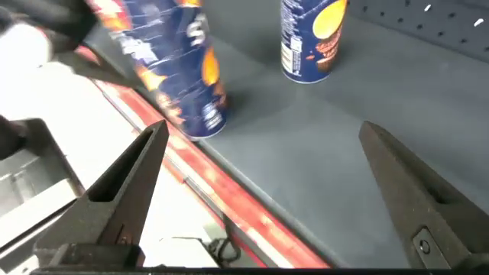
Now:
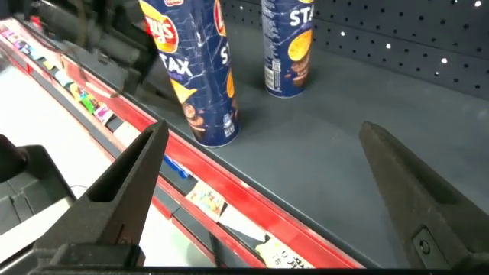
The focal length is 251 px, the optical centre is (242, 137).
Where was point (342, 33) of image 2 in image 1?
out of view
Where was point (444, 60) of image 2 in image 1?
out of view
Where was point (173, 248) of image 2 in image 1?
[186, 212]
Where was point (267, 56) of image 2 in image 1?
[285, 31]
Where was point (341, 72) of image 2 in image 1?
[379, 50]
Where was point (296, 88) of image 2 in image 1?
[321, 73]
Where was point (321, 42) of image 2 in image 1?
[357, 7]
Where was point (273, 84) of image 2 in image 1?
[292, 66]
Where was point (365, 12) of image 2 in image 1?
out of view
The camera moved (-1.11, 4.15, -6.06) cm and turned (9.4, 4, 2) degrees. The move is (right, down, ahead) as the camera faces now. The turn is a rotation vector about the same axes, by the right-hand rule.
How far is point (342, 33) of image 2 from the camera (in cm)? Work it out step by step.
Match in image 1: out of view, so can't triangulate
Estimated depth ~ 41.0 cm
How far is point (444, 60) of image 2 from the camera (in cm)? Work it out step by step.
Match in image 1: out of view, so can't triangulate
Estimated depth ~ 34.0 cm
